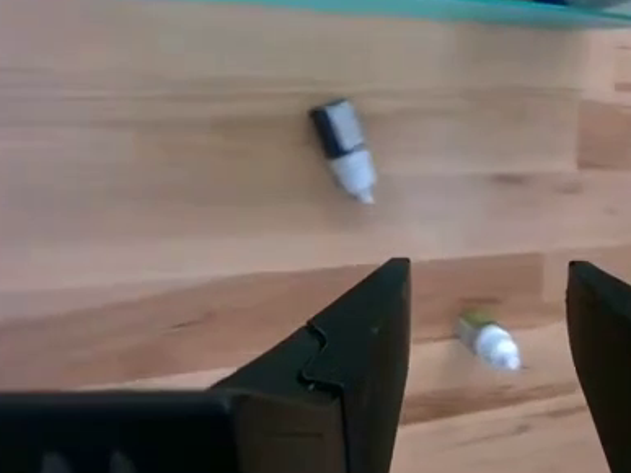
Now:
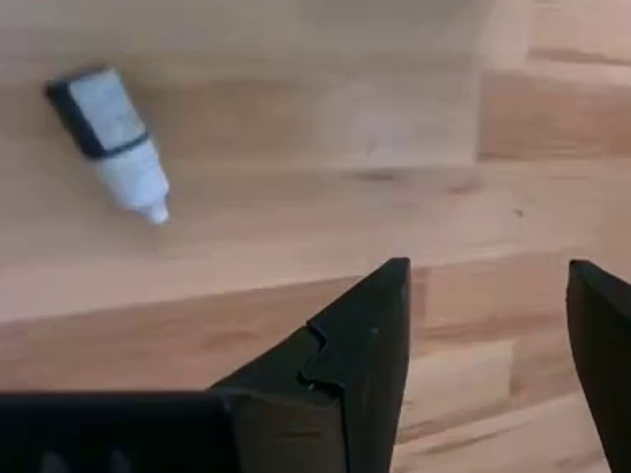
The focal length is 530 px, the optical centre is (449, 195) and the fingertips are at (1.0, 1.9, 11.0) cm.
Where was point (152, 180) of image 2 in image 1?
[365, 174]
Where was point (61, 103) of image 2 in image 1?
[318, 120]
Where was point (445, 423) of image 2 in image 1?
[559, 389]
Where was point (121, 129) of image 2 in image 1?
[350, 138]
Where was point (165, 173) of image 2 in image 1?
[373, 170]
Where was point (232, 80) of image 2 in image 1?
[415, 109]
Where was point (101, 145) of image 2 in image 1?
[338, 148]
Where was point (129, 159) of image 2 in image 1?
[352, 158]
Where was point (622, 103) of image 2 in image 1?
out of view
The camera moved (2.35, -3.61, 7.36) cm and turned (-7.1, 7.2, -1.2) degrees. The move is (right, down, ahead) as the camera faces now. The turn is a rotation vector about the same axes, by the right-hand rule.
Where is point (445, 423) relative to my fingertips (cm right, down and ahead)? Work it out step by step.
Match in image 1: (559, 389)
Lens distortion: small
With the camera's turn undone = (559, 389) rotated by (7.1, -7.2, 1.2) degrees = (485, 316)
Disparity in y = 316 - 423 = -107 px
Pixels from centre = 316 - 195 = 121 px
Depth = (focal length * move down - pixels from centre * move ahead) / disparity = (530 * (-3.61) - 121 * 7.36) / (-107) = (-1913.3 - 890.56) / (-107) = -2803.86 / (-107) = 26.2 cm
Right of the camera = (x - centre x) * depth / focal length = (445 - 449) * 26.2 / 530 = -0.2 cm
Down from the camera = (y - centre y) * depth / focal length = (423 - 195) * 26.2 / 530 = 11.3 cm
From the fingertips = (right, down, depth) - fingertips = (-0.2, 11.3, 26.2) - (1.0, 1.9, 11.0) = (-1.2, 9.4, 15.2) cm
Between the fingers? no
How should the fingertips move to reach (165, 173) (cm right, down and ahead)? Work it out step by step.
Match in image 1: (373, 170)
Lens distortion: small
With the camera's turn undone = (373, 170) rotated by (7.1, -7.2, 1.2) degrees = (303, 99)
Disparity in x = 303 - 165 = 138 px
Pixels from centre = 303 - 449 = -146 px
Depth = (focal length * move right - pixels from centre * move ahead) / disparity = (530 * 2.35 - (-146) * 7.36) / 138 = (1245.5 - (-1074.56)) / 138 = 2320.06 / 138 = 16.8 cm
Right of the camera = (x - centre x) * depth / focal length = (165 - 449) * 16.8 / 530 = -9.0 cm
Down from the camera = (y - centre y) * depth / focal length = (173 - 195) * 16.8 / 530 = -0.7 cm
From the fingertips = (right, down, depth) - fingertips = (-9.0, -0.7, 16.8) - (1.0, 1.9, 11.0) = (-10.0, -2.6, 5.8) cm
Between the fingers? no
